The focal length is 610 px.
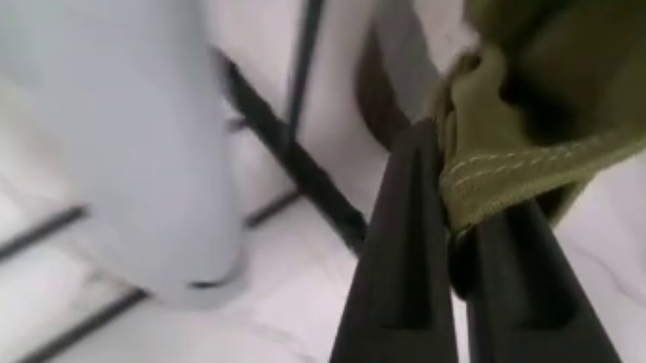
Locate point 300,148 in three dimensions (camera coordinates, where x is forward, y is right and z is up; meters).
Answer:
(0.913, -0.030, 0.049)

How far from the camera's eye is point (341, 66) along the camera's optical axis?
40.99 inches

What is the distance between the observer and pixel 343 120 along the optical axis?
993mm

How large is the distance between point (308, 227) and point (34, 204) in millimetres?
368

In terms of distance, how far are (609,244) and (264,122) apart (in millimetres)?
588

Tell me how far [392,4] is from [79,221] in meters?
0.51

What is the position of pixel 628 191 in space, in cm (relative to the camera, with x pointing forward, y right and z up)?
(100.9, 53.2, -1.9)

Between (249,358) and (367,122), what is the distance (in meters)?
0.40

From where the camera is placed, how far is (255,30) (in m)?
1.05

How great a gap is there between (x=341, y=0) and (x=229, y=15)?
8.03 inches

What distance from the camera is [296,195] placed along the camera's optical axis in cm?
91.4

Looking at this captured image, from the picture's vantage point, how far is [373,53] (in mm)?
868

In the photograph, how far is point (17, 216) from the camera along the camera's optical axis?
85.4cm

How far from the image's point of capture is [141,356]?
0.80 meters

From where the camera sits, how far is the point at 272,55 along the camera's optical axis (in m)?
1.03

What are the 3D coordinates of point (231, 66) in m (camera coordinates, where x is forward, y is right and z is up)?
(0.960, -0.139, 0.180)

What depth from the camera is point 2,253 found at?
2.718 ft
